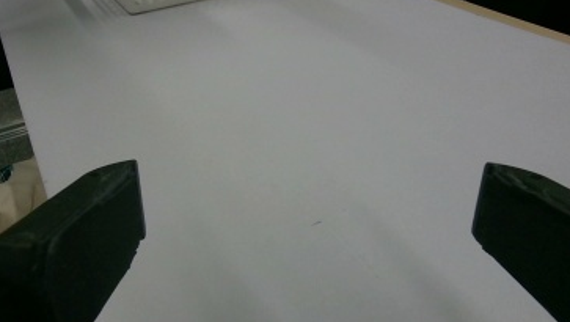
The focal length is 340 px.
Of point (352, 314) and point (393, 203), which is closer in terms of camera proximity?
point (352, 314)

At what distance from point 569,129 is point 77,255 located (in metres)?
0.342

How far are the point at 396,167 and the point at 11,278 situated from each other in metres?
0.218

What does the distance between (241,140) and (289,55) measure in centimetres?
13.6

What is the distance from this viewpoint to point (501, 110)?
28.8cm

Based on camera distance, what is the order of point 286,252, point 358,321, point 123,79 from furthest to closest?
point 123,79
point 286,252
point 358,321

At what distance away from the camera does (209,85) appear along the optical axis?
0.298 meters

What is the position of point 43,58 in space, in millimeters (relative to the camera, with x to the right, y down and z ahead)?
(-234, -99, 320)

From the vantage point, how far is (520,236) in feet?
0.251

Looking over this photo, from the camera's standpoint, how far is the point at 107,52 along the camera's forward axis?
1.093 feet

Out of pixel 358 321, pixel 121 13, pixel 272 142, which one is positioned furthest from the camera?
pixel 121 13

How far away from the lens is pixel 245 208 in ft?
0.672

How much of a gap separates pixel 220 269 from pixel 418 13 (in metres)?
0.413

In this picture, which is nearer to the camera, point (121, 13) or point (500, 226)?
point (500, 226)

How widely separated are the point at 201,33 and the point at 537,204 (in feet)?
1.197

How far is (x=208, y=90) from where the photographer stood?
0.292 metres

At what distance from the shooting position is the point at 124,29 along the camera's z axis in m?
0.373

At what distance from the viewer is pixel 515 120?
280mm

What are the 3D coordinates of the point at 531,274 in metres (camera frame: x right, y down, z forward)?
(0.054, 0.025, 0.075)

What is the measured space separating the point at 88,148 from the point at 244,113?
4.52 inches

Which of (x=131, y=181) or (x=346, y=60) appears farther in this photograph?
(x=346, y=60)

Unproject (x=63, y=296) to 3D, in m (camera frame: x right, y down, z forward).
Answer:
(-0.039, 0.024, 0.059)

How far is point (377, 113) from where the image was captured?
0.913ft
